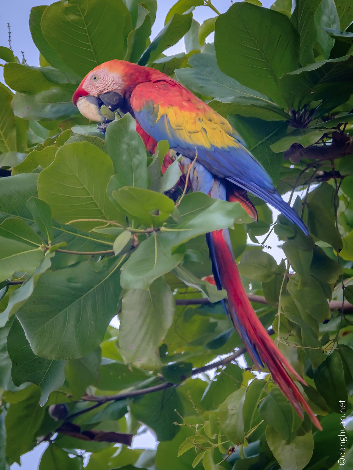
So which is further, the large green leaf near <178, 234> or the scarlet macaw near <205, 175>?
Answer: The scarlet macaw.
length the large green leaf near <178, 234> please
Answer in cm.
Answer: 21.4 centimetres.
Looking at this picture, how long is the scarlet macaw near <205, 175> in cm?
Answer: 82.0 centimetres.
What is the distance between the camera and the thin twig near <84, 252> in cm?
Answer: 96.4 centimetres.
